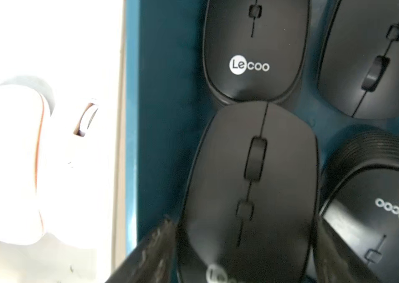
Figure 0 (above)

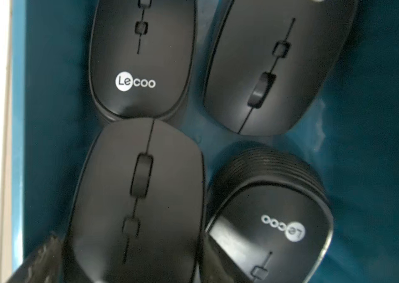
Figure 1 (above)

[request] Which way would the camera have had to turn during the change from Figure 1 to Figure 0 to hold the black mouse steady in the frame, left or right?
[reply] right
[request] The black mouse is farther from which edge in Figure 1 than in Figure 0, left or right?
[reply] right
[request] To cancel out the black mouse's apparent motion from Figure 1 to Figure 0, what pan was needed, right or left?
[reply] right
